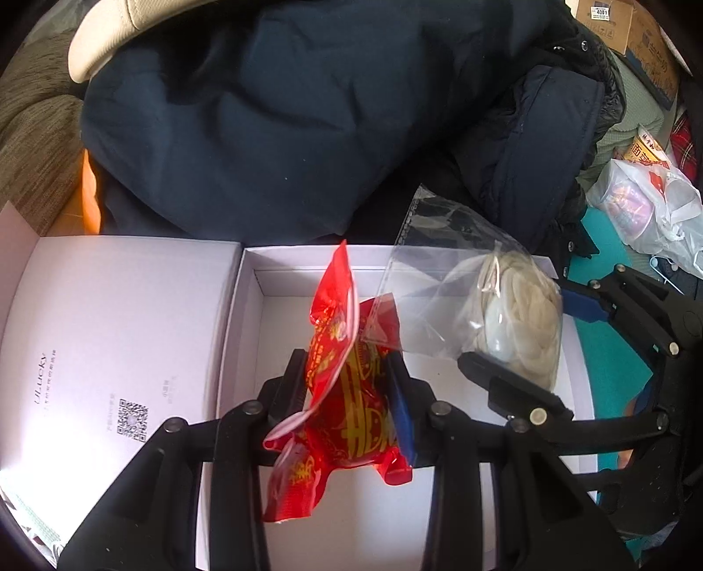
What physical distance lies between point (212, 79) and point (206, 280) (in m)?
0.11

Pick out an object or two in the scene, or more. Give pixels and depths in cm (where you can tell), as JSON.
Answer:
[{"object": "cardboard carton", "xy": [637, 40]}, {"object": "box lid", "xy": [110, 334]}, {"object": "dark navy jacket", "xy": [329, 110], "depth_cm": 9.2}, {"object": "open white box", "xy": [246, 351], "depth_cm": 15.2}, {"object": "white plastic bag", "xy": [646, 206]}, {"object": "red foil packet", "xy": [351, 408], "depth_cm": 9.2}]

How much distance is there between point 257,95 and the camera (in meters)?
0.09

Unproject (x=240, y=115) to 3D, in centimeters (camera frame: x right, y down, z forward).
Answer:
(-4.3, -6.8, 8.9)

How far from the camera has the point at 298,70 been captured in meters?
0.09

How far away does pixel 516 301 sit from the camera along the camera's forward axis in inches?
3.87

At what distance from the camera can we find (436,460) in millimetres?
62

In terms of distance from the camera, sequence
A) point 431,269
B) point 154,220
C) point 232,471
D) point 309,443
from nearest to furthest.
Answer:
point 232,471
point 309,443
point 431,269
point 154,220

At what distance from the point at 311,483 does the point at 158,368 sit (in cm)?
9.0

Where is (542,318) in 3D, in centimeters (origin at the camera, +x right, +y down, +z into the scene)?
(8.8, 1.6, 9.9)

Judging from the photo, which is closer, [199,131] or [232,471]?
[232,471]

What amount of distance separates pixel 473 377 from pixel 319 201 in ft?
0.34

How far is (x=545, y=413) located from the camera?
2.61 inches

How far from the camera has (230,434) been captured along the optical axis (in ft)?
0.20

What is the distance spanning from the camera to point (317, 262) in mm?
166

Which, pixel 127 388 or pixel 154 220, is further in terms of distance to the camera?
pixel 154 220

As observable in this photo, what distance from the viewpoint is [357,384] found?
0.10m

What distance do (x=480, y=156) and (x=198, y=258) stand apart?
0.632ft
